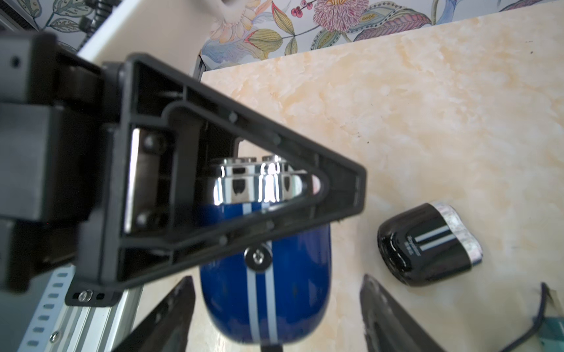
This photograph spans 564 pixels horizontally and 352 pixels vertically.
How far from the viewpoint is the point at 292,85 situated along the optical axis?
0.341 meters

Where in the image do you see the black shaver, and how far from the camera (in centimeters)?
[430, 247], 18.2 centimeters

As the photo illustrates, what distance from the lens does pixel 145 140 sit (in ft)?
0.205

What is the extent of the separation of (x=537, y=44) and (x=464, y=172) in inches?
8.17

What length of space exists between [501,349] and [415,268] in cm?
7.7

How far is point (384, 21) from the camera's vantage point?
377 millimetres

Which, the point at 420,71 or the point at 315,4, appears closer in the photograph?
the point at 420,71

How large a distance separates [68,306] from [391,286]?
358 millimetres

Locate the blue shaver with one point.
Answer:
(293, 250)

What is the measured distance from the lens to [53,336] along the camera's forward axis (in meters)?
0.246

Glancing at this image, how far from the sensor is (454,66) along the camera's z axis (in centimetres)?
29.3

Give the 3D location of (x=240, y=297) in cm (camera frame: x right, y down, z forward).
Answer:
(-1.5, 4.2, 8.3)

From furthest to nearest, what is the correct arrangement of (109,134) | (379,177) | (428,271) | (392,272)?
(379,177) > (392,272) > (428,271) > (109,134)

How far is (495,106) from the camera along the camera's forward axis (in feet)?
0.840

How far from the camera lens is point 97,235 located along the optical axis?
2.39 inches

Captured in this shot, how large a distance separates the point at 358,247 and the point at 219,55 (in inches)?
16.85

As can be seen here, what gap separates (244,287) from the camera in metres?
0.082

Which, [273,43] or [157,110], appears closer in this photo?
[157,110]

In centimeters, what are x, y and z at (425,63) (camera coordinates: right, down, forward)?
(19.8, -14.6, 30.5)
